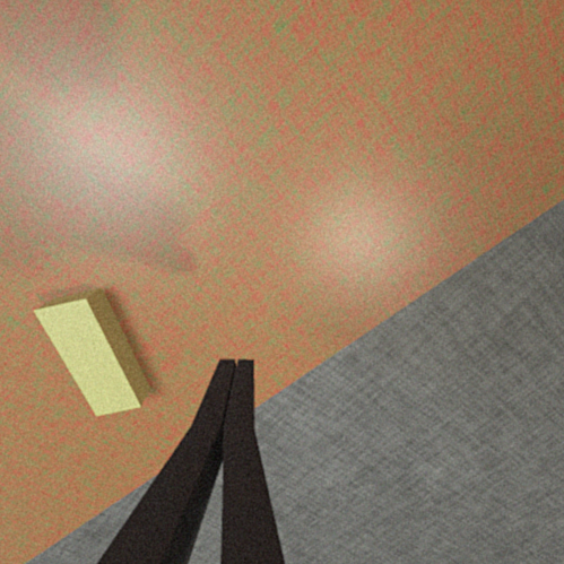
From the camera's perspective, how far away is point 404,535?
0.28 m

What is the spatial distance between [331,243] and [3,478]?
0.33m

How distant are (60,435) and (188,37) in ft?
0.92

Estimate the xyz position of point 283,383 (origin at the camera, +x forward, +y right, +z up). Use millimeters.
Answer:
(211, 1, -76)

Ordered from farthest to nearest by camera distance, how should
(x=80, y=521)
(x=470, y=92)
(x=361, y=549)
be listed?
(x=361, y=549) → (x=80, y=521) → (x=470, y=92)

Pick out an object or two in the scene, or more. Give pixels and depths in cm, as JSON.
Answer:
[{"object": "block", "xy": [95, 350], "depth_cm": 17.4}]

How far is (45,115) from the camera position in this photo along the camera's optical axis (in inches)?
5.72

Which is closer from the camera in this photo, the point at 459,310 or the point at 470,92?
the point at 470,92

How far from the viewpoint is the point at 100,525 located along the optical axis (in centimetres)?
25.8

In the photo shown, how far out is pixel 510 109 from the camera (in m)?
0.16

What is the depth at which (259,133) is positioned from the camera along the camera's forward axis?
0.15m

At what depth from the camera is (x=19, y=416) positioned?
8.24 inches

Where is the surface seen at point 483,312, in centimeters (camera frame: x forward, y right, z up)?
(19.9, 13.7, -2.1)

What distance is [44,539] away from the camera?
260 millimetres

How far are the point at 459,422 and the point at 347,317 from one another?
14.0 cm

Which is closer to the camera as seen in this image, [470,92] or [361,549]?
[470,92]

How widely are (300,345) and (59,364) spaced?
0.17m

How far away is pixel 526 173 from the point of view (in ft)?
0.55
